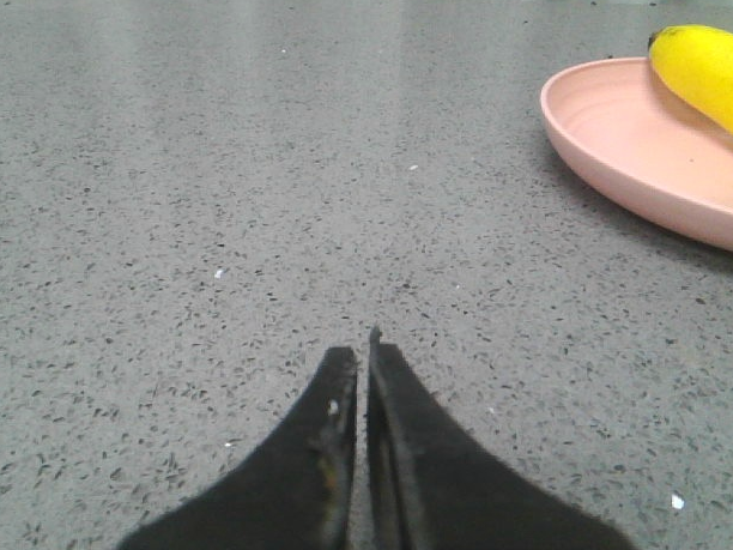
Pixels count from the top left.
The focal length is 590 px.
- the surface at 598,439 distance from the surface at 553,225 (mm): 109
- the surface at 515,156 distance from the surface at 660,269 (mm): 101
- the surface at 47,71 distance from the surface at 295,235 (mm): 257
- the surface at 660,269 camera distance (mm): 227
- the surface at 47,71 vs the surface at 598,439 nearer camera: surface at 598,439
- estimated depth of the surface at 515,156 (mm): 301
